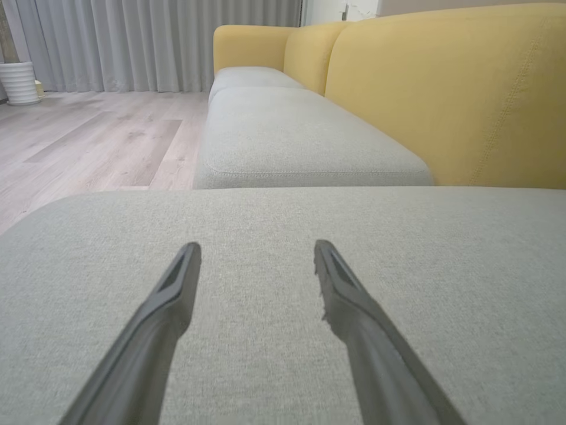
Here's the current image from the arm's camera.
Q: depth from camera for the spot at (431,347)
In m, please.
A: 0.224 metres
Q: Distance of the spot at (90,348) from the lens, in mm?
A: 196 millimetres
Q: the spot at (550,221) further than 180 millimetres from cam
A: yes
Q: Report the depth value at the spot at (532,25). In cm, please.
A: 56.5 centimetres
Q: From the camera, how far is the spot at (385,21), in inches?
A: 43.1 inches
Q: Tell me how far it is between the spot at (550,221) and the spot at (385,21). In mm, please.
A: 980 millimetres
